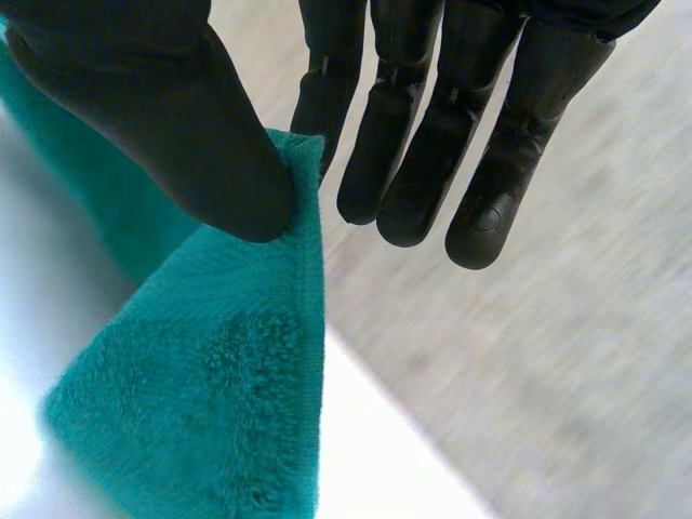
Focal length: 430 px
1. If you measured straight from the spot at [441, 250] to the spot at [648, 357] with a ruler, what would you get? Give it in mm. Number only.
269
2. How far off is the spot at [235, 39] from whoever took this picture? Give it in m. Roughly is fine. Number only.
0.74
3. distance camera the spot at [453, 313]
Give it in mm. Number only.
573
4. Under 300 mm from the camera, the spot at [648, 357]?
no
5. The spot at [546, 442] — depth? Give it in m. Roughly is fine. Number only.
0.52
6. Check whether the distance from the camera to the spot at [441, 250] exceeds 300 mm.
yes
